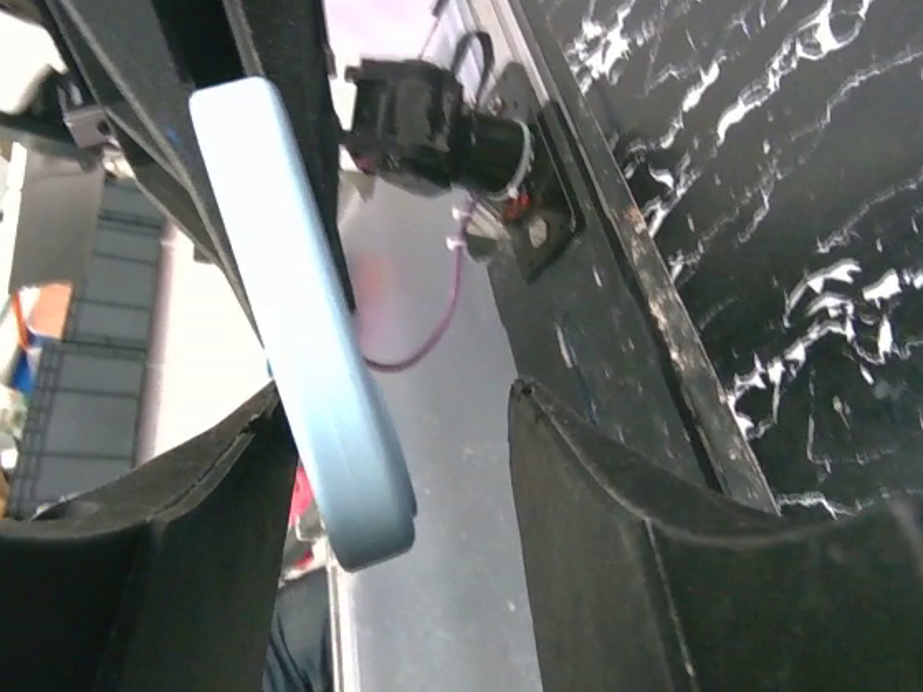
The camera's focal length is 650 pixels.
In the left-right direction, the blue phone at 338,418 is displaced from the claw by 0.8 centimetres left.
